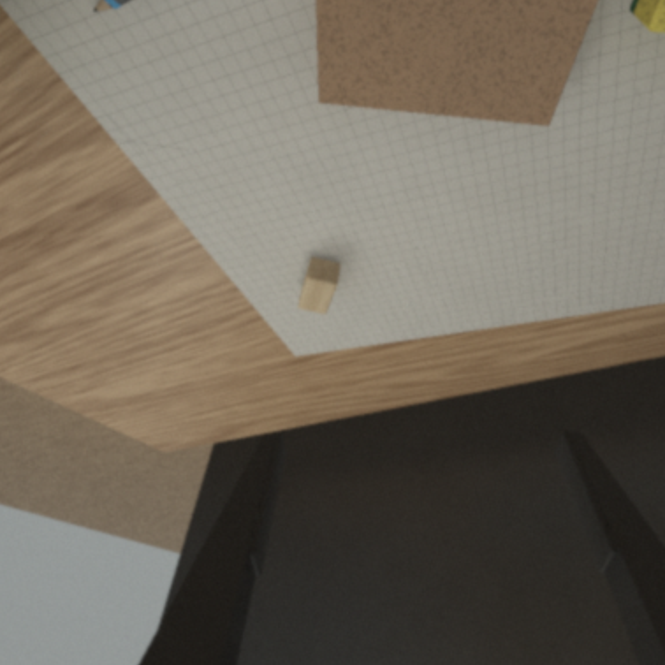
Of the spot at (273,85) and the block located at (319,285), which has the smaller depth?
That would be the spot at (273,85).
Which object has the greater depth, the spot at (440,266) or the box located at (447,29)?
I'd go with the spot at (440,266).
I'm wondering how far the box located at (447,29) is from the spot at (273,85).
Best guess: 11.2 cm.
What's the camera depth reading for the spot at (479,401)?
Around 65.0 cm.
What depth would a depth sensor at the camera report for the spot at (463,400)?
66.6 cm from the camera.
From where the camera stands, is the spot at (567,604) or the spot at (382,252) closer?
The closer one is the spot at (382,252).
